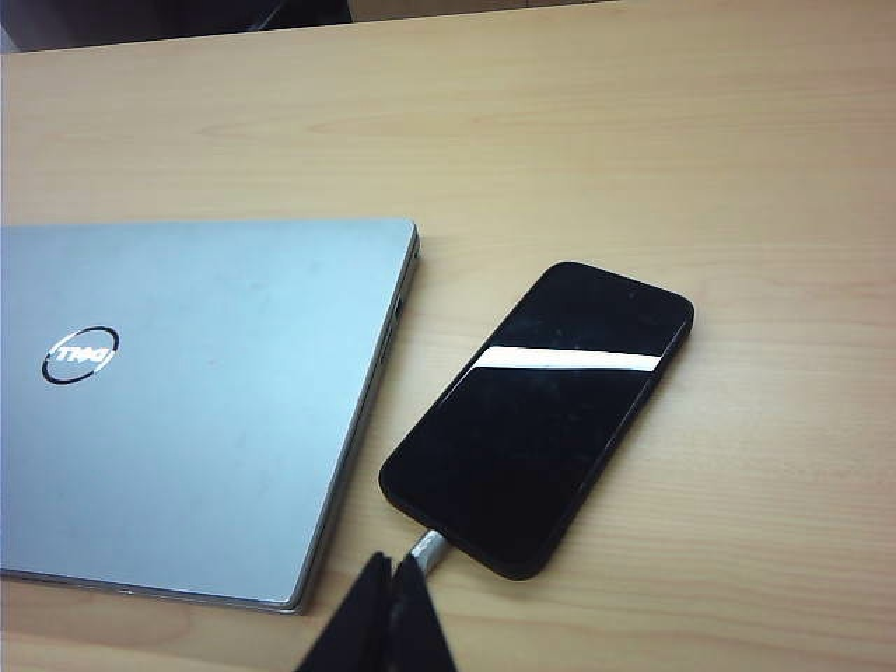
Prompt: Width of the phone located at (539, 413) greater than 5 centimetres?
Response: Yes

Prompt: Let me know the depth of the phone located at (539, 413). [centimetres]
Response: Roughly 28 centimetres from the viewpoint.

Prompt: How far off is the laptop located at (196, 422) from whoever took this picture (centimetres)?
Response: Looks like 30 centimetres.

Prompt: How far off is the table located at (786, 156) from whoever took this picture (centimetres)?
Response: 41 centimetres, roughly.

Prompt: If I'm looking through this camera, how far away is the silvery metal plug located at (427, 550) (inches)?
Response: It's about 10 inches away.

